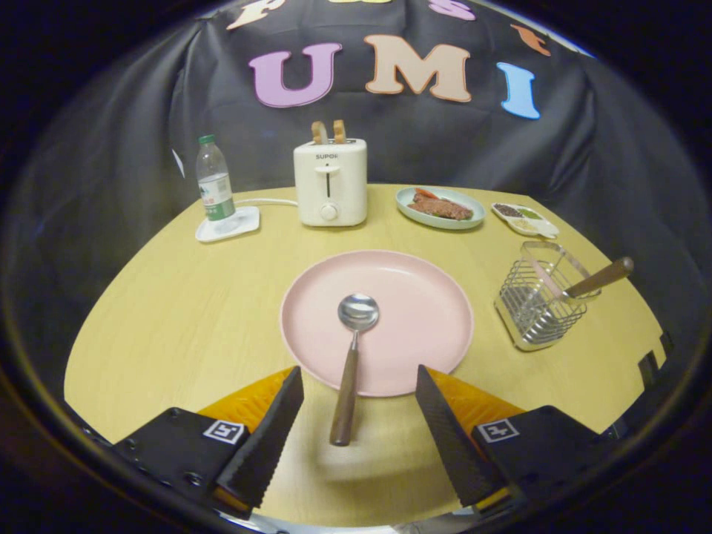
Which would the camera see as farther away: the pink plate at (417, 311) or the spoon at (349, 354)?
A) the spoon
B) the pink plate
B
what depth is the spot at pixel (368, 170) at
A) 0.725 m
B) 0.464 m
A
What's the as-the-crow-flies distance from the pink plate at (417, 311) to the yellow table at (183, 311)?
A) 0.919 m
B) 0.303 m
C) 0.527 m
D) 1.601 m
B
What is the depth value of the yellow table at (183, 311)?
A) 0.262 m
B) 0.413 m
A
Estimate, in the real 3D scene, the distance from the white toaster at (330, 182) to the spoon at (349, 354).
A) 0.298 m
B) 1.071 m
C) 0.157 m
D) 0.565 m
A
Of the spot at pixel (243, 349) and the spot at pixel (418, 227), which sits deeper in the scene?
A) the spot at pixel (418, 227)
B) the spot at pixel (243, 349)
A
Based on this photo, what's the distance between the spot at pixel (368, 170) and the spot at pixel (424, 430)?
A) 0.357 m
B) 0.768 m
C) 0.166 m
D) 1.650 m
B
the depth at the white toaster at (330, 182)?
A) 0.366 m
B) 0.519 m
A
